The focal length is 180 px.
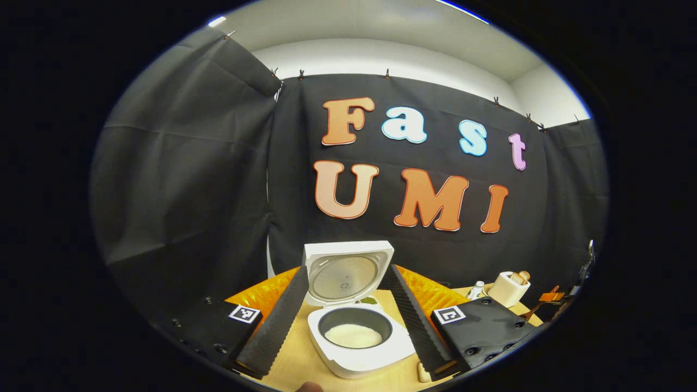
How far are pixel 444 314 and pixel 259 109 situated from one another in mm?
1128

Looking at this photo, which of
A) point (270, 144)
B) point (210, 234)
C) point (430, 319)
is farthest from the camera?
point (270, 144)

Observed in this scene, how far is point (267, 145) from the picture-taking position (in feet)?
3.095

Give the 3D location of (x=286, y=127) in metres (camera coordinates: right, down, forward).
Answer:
(-0.364, -0.482, 0.925)

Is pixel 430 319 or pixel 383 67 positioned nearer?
pixel 430 319

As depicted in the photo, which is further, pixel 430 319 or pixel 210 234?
pixel 210 234

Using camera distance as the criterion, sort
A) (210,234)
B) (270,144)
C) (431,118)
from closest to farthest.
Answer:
(210,234), (431,118), (270,144)

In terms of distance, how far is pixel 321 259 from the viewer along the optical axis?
373mm

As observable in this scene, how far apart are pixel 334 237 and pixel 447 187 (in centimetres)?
66.3

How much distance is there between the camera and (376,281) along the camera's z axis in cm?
48.8

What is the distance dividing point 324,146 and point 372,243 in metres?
0.671

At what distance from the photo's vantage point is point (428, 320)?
0.064 metres

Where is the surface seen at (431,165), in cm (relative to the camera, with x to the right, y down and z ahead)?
(42.2, -18.2, 78.7)

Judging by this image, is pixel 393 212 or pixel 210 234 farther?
pixel 393 212

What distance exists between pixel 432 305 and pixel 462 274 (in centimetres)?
103.0

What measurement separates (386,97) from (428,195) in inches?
25.66

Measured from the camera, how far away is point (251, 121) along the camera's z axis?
2.468 ft

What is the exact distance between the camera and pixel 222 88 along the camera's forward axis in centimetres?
46.8

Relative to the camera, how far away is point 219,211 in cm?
61.1

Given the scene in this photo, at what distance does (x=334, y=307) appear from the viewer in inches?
17.78

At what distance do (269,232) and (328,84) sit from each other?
1117 mm

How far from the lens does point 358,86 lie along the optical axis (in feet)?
2.727

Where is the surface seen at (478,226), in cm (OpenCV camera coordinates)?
(71.8, 17.6, 74.3)
